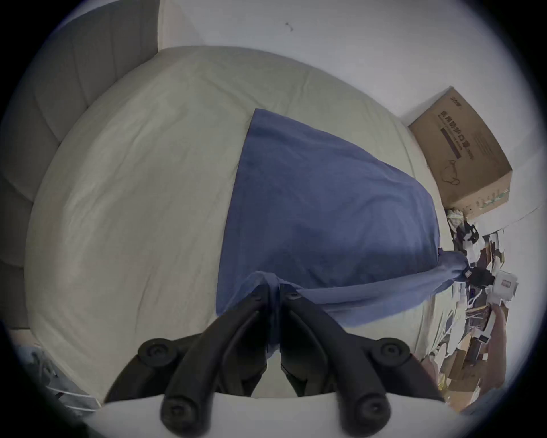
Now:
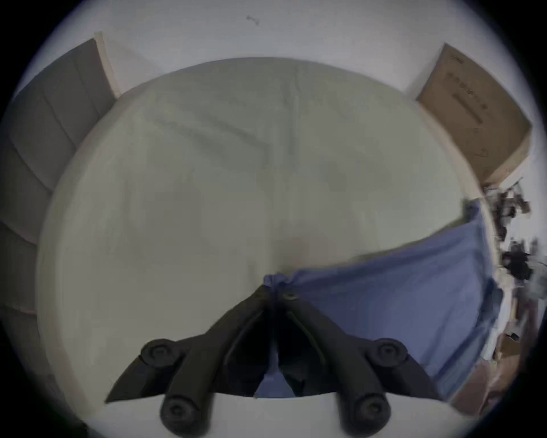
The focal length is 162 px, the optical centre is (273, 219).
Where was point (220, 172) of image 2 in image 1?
[246, 118]
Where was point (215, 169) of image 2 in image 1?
[243, 116]
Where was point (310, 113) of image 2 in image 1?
[305, 106]
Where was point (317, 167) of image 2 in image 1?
[297, 132]
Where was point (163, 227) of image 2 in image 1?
[207, 132]
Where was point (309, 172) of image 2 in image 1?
[292, 132]
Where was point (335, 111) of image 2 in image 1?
[322, 110]
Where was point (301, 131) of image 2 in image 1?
[295, 113]
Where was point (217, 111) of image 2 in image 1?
[249, 88]
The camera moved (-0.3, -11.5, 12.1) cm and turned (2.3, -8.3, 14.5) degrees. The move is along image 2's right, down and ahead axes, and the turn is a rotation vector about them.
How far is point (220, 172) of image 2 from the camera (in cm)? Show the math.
In image 1: (246, 118)
Lens distortion: too large to triangulate
Depth by eye ≈ 15.5 cm
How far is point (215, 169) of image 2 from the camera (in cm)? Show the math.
In image 1: (243, 116)
Lens distortion: too large to triangulate
Depth by eye ≈ 15.7 cm
